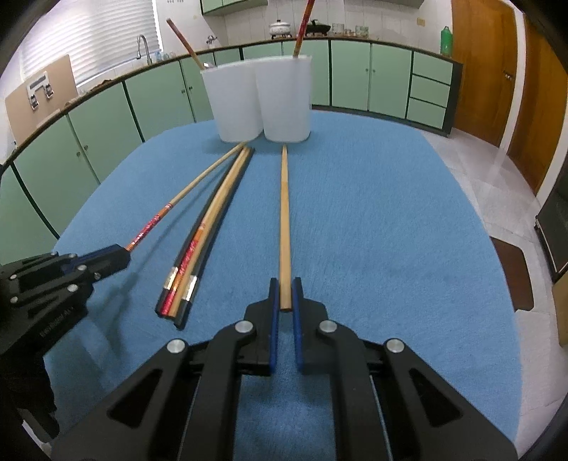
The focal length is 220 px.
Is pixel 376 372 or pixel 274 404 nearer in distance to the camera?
pixel 376 372

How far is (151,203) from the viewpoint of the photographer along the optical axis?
0.747 feet

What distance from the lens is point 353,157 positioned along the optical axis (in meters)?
0.255

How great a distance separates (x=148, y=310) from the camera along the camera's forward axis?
0.137 m

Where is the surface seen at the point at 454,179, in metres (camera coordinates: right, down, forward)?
(0.227, -0.070, 0.220)

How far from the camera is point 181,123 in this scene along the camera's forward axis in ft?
4.602

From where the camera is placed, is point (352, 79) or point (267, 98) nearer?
point (267, 98)

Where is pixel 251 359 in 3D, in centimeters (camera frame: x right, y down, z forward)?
(-1.1, 4.3, 6.4)

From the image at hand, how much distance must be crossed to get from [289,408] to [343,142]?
30.7cm

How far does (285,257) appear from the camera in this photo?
0.481 feet

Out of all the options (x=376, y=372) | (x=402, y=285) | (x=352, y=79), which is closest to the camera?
(x=376, y=372)

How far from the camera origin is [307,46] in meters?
1.425

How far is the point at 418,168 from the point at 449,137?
2.032 metres

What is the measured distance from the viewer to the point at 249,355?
66mm

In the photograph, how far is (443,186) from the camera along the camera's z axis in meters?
0.209

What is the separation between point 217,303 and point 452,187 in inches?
11.26

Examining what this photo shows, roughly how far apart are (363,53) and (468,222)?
1938mm

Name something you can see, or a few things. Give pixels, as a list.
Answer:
- sink faucet (148, 58)
